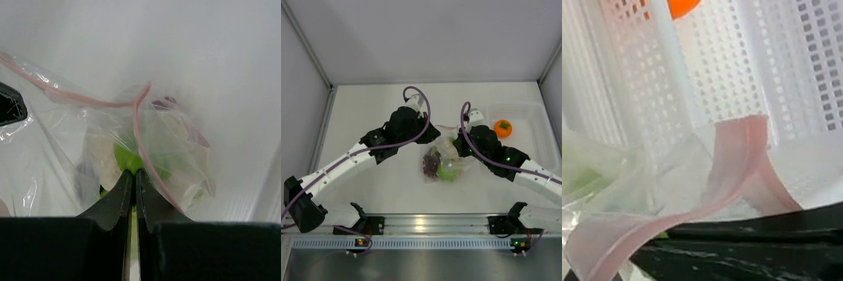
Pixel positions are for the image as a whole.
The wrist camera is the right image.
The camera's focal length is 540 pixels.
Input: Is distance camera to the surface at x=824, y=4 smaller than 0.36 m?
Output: no
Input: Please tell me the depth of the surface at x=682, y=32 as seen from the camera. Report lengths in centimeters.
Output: The camera is 56 cm from the surface at x=682, y=32.
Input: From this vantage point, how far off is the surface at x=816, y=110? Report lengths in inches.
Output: Maybe 24 in.
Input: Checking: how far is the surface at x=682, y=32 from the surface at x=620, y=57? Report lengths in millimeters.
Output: Estimated: 102 mm.
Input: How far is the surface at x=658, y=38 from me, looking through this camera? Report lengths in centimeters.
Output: Maybe 40 cm.
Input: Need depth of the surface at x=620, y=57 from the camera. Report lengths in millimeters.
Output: Around 475 mm.
